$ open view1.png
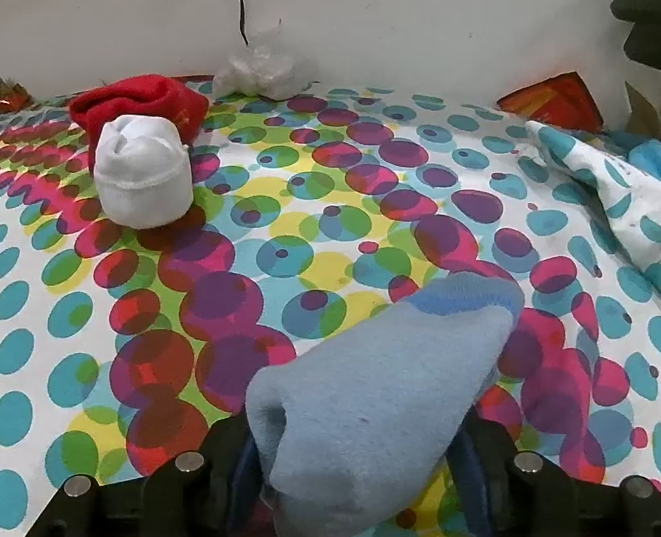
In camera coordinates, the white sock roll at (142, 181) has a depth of 6 inches.
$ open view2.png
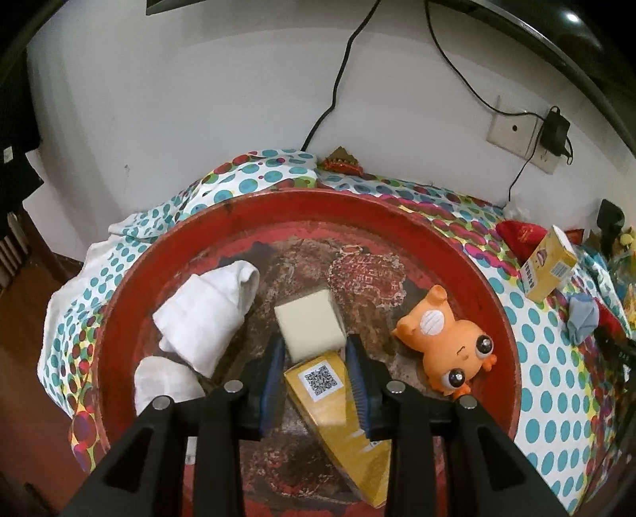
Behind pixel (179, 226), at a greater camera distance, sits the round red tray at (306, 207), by 2 inches.
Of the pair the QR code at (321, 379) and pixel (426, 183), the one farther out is pixel (426, 183).
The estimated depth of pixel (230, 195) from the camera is 11 inches.
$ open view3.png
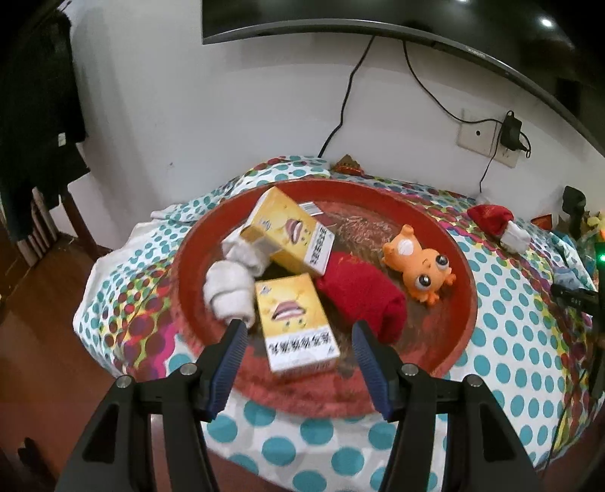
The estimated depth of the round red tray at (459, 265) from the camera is 9 inches.
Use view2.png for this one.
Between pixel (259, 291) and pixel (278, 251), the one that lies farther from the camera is pixel (278, 251).
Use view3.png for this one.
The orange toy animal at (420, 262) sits 8 inches from the camera.
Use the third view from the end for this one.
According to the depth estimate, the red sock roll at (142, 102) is 7 inches from the camera.
